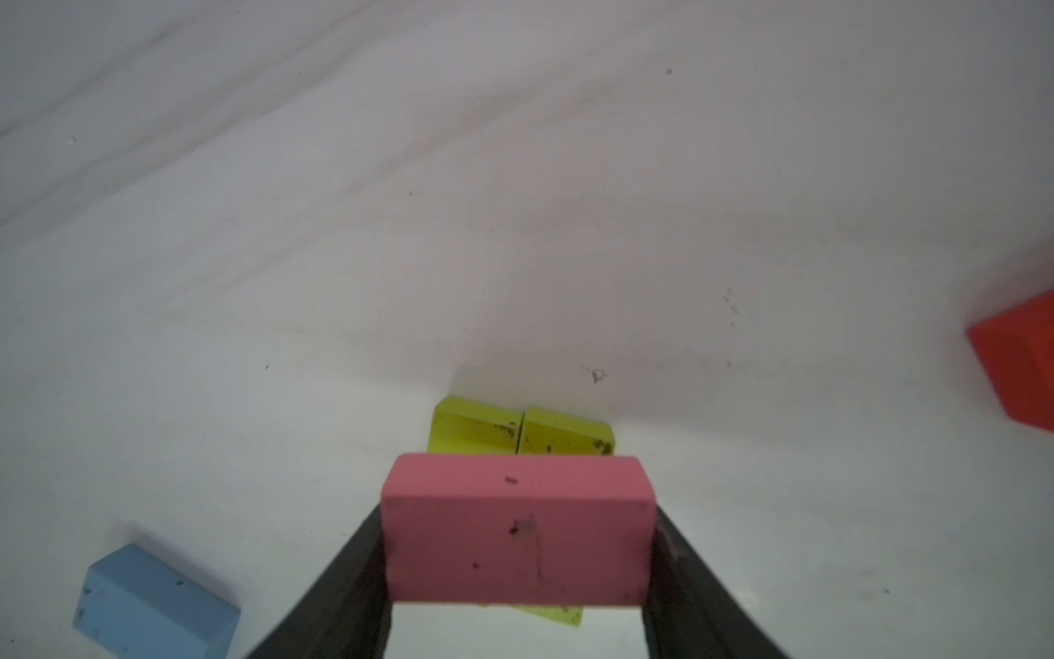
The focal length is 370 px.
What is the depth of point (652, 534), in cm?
8.1
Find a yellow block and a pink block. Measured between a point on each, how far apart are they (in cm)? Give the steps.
Yellow block: at (474, 426), depth: about 12.3 cm
Pink block: at (503, 529), depth: about 7.9 cm
Difference across the image: about 1.4 cm
Depth difference = 12.3 - 7.9 = 4.4 cm
Distance = sqrt(difference across the image^2 + depth difference^2) = sqrt(1.4^2 + 4.4^2) = 4.6 cm
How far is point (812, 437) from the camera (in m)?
0.120
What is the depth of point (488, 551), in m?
0.080
